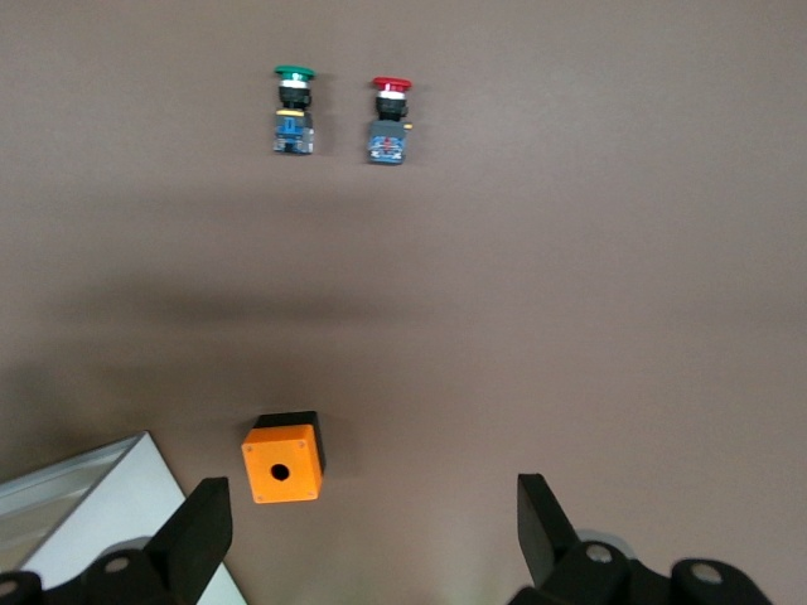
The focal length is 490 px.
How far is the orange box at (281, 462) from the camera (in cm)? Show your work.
Physical size ~ 8.6 cm
Edge pixels: (278, 426), (286, 502)
Size in the image = sqrt((286 - 278)**2 + (502 - 426)**2) = 76 px
Depth = focal length * physical size / size in the image = 490 * 8.6 / 76 = 55.4 cm
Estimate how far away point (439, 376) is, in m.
0.57
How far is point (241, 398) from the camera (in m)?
0.58
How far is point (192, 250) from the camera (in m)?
0.53
